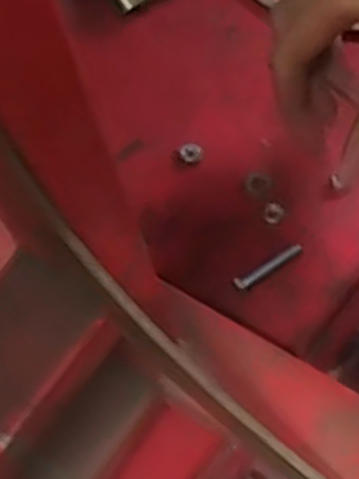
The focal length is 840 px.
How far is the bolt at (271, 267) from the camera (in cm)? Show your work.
Edge pixels: (234, 287), (302, 247)
True size ≈ 3.6 cm
Size in pixels = √((302 − 234)² + (287 − 247)²) = 79 px
Distance from the camera = focal length × true size ÷ size in pixels = 840 × 3.6 ÷ 79 = 38.3 cm
